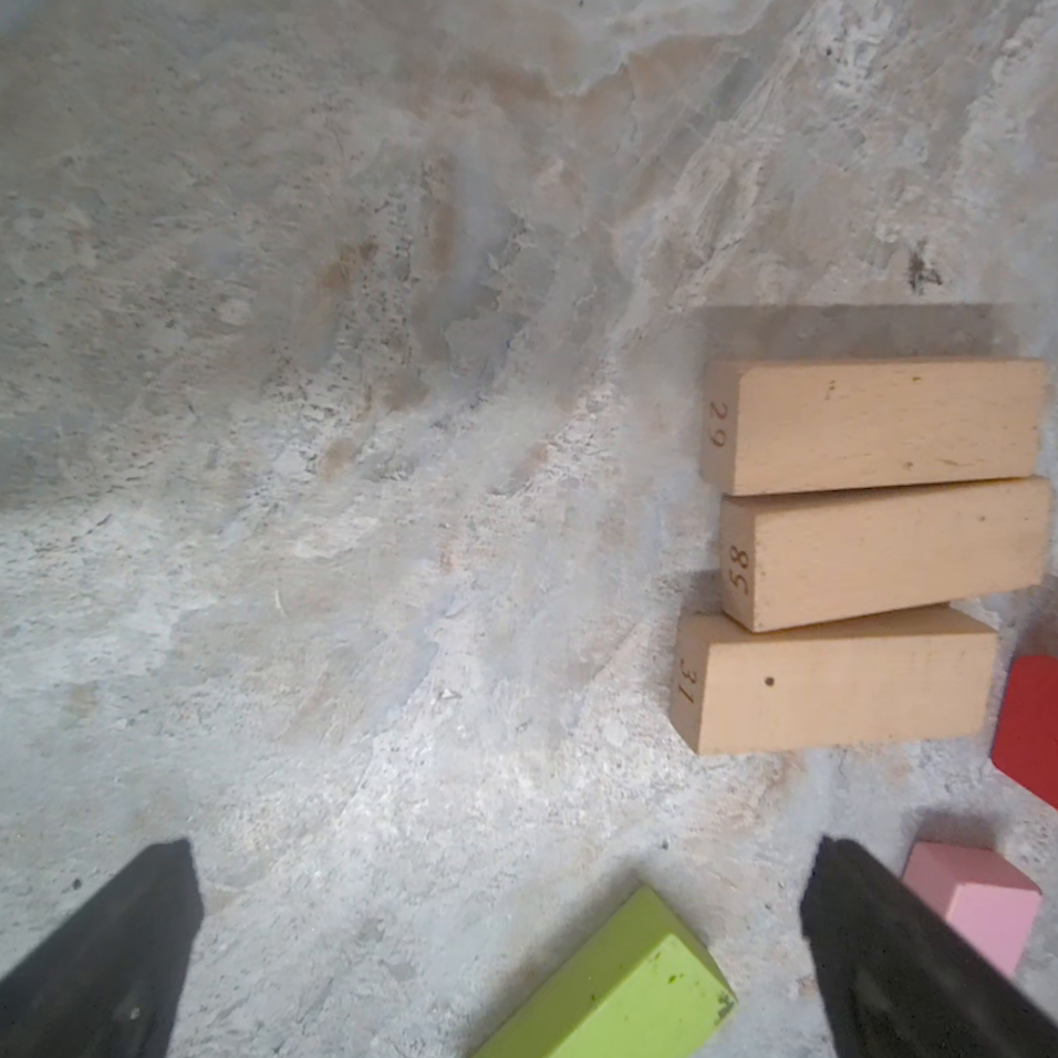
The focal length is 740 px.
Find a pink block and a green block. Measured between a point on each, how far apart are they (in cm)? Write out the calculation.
Pink block: at (978, 892), depth ≈ 18.8 cm
Green block: at (624, 1012), depth ≈ 16.8 cm
Offset in the image plane ≈ 9.4 cm
Depth offset = 18.8 - 16.8 = 2.0 cm
Straight-line distance = √(offset in the image plane² + depth offset²) = √(9.4² + 2.0²) = 9.6 cm
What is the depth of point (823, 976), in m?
0.09
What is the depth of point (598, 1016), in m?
0.17
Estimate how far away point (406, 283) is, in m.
0.14
